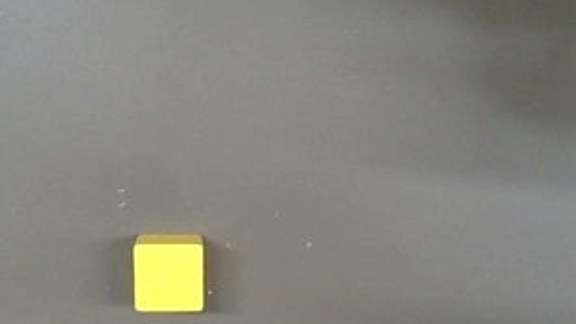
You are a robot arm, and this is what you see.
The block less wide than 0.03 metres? no
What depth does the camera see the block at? 0.524 metres
